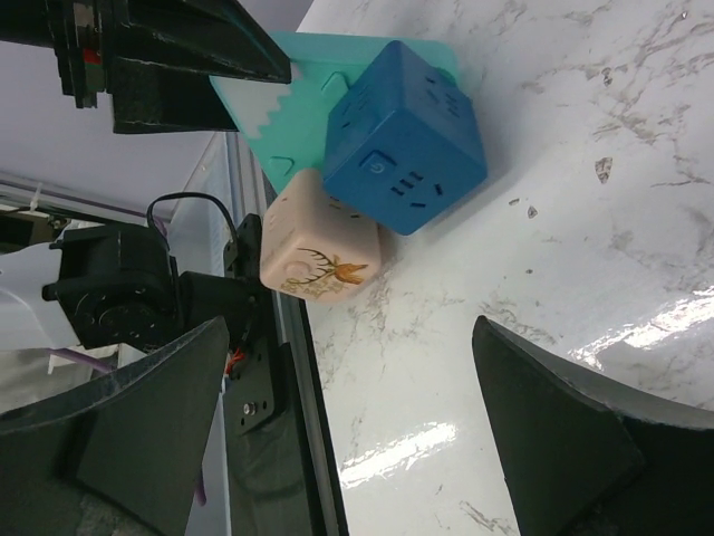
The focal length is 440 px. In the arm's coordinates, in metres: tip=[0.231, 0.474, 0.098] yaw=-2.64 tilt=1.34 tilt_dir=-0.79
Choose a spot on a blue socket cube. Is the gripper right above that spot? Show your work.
Blue socket cube: pixel (405, 156)
Spot straight below the gripper: (492, 353)
Error right in the picture ≈ 0.004 m
Error up in the picture ≈ 0.080 m
Picture right, in the arm's axes = (cos(yaw), sin(yaw)) = (cos(-2.64), sin(-2.64)) = (-0.877, -0.481)
Picture up, in the arm's axes = (-sin(yaw), cos(yaw)) = (0.481, -0.877)
Move = error right × picture right + error up × picture up = 0.004 × (-0.877, -0.481) + 0.080 × (0.481, -0.877) = (0.035, -0.072) m
New position = tip + move = (0.231, 0.474) + (0.035, -0.072) = (0.266, 0.402) m
Distance to move = √(0.035² + (-0.072)²) = 0.080 m
Lined up (within 0.02 m)? 0.080 ≥ 0.02, so no
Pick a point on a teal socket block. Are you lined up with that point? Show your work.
Teal socket block: pixel (281, 120)
Spot straight below the gripper: (492, 353)
Error right in the picture ≈ -0.061 m
Error up in the picture ≈ 0.127 m
Picture right, in the arm's axes = (cos(yaw), sin(yaw)) = (cos(-2.64), sin(-2.64)) = (-0.877, -0.481)
Picture up, in the arm's axes = (-sin(yaw), cos(yaw)) = (0.481, -0.877)
Move = error right × picture right + error up × picture up = -0.061 × (-0.877, -0.481) + 0.127 × (0.481, -0.877) = (0.115, -0.082) m
New position = tip + move = (0.231, 0.474) + (0.115, -0.082) = (0.346, 0.392) m
Distance to move = √(0.115² + (-0.082)²) = 0.141 m
Lined up (within 0.02 m)? 0.141 ≥ 0.02, so no
